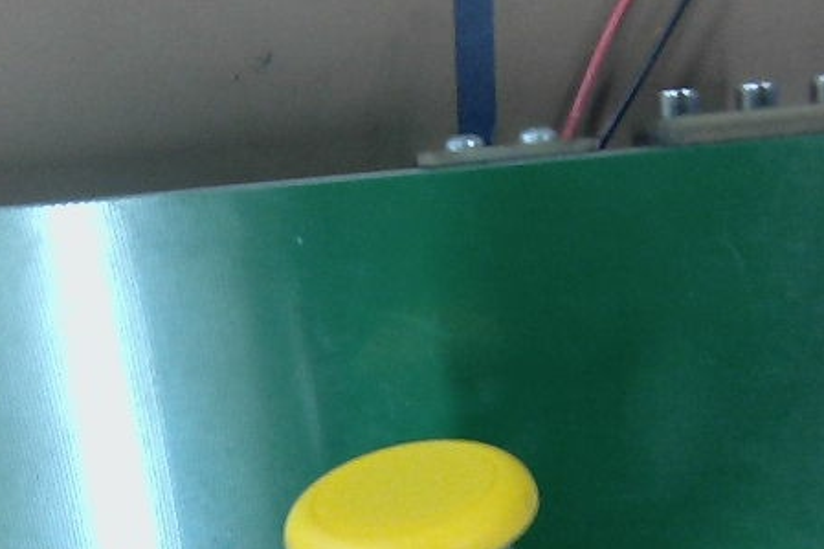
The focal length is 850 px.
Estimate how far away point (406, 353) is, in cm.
17.8
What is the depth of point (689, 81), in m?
0.221
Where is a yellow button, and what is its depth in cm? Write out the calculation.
Location: (404, 522)
Edge pixels: (287, 520), (531, 520)
Size in the image = 531 − 287 = 244 px
True size ≈ 4.2 cm
Distance = focal length × true size ÷ size in the image = 850 × 4.2 ÷ 244 = 14.6 cm
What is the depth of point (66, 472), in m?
0.191
